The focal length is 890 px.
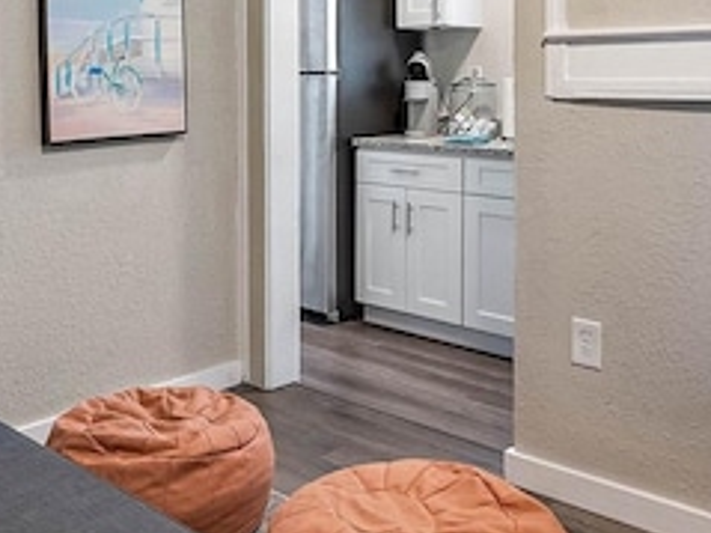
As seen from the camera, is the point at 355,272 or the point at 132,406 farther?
the point at 355,272

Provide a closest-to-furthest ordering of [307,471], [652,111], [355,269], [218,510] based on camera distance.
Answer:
[218,510], [652,111], [307,471], [355,269]

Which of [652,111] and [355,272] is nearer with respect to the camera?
[652,111]

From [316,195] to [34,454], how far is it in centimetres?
283

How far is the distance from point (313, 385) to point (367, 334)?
2.64 feet

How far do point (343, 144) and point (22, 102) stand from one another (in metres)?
2.09

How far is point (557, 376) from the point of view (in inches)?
107

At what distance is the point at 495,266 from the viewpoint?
4.01m

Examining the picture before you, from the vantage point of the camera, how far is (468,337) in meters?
4.23

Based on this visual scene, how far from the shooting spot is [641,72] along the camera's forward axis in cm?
241

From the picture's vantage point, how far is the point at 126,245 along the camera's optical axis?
3050 mm

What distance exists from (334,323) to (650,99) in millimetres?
2446

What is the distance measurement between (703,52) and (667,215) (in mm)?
428

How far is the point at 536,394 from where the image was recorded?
2775 mm

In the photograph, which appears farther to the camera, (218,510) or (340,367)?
(340,367)

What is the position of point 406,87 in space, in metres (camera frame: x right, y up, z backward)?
(0.27, 0.99, -4.89)

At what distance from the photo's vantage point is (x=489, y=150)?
3.93 meters

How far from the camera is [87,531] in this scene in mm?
1520

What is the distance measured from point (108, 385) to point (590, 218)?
1.67m

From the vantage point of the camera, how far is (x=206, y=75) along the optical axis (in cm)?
321

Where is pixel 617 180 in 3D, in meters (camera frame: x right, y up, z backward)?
(0.69, 0.25, -2.51)

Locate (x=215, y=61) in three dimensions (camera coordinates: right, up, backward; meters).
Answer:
(-0.52, 0.77, -3.23)

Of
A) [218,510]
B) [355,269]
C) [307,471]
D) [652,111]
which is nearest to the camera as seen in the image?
[218,510]
